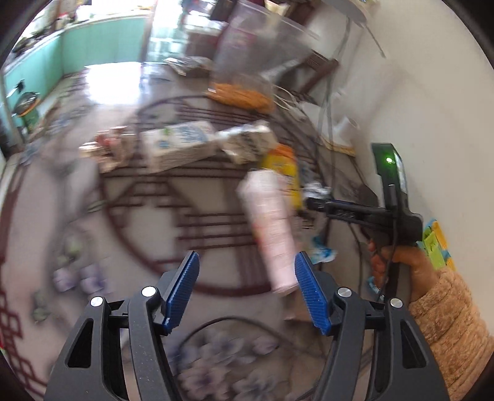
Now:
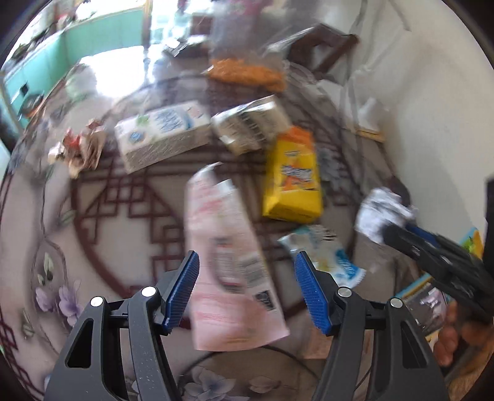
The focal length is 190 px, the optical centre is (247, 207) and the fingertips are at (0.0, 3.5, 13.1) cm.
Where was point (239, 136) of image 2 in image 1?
[240, 150]
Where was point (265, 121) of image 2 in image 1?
[260, 140]
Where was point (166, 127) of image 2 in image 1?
[186, 139]
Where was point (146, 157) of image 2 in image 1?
[170, 161]
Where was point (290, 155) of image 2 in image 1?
[277, 165]
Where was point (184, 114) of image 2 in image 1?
[199, 130]
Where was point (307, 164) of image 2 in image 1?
[290, 173]
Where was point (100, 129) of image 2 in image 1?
[126, 134]
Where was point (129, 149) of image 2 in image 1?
[157, 153]
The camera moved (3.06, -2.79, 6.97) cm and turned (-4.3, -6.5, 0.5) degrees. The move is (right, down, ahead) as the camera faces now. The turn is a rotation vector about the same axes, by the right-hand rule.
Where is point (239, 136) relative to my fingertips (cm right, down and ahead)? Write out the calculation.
Match in image 1: (240, 150)
Lens distortion: small
With the camera's turn undone = (240, 150) rotated by (4.3, 6.5, -0.5) degrees = (261, 134)
Disparity in x = 261 − 239 = 22 px
Pixels from centre = 261 − 247 = 14 px
Depth = (focal length × move right − pixels from centre × move ahead) / disparity = (190 × 3.06 − 14 × 6.97) / 22 = (581.4 − 97.58) / 22 = 483.82 / 22 = 22.0 cm
Right of the camera ≈ -1.0 cm
Down from the camera ≈ -8.6 cm
Offset = (right, down, depth) − fingertips = (-1.0, -8.6, 22.0) − (0.0, 3.5, 13.1) = (-1.0, -12.1, 8.9) cm
Between the fingers? no
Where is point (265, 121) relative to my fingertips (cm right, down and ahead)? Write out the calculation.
Match in image 1: (260, 140)
Lens distortion: small
With the camera's turn undone = (260, 140) rotated by (4.3, 6.5, -0.5) degrees = (282, 122)
Disparity in x = 282 − 265 = 17 px
Pixels from centre = 282 − 247 = 35 px
Depth = (focal length × move right − pixels from centre × move ahead) / disparity = (190 × 3.06 − 35 × 6.97) / 17 = (581.4 − 243.95) / 17 = 337.45 / 17 = 19.8 cm
Right of the camera ≈ 2.1 cm
Down from the camera ≈ -9.7 cm
Offset = (right, down, depth) − fingertips = (2.1, -9.7, 19.8) − (0.0, 3.5, 13.1) = (2.1, -13.2, 6.7) cm
Between the fingers? no
